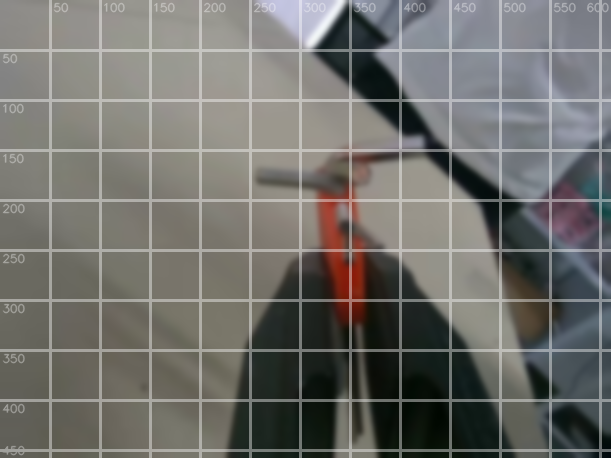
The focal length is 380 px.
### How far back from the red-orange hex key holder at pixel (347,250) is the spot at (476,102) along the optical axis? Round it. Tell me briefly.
Depth difference is 48 centimetres.

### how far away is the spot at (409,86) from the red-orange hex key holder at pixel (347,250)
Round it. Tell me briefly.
Somewhere around 61 centimetres.

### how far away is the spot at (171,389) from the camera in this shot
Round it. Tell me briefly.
I'd say 11 centimetres.

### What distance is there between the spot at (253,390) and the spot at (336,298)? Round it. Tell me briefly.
I get 3 centimetres.

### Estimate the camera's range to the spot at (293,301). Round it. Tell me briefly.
Somewhere near 7 centimetres.

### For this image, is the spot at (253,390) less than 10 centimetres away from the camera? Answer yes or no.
yes

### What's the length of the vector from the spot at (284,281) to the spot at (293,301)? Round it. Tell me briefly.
~1 centimetre

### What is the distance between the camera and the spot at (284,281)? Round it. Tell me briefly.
The depth is 8 centimetres.

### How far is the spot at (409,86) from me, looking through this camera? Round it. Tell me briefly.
That's 62 centimetres.

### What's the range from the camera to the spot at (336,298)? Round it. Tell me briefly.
I'd say 8 centimetres.

